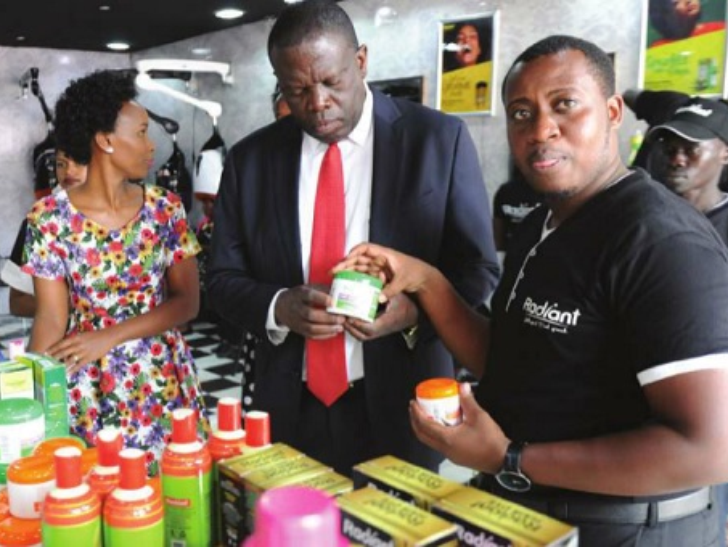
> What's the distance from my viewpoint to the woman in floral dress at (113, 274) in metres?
About 2.22 m.
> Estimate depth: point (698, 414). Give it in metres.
About 1.23 m.
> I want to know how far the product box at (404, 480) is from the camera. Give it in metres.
About 1.22 m.
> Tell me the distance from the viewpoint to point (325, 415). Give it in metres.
About 1.88 m.
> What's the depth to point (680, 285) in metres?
About 1.25 m.
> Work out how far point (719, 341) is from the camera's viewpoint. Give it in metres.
About 1.22 m.
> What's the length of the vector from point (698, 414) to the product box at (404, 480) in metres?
About 0.38 m.
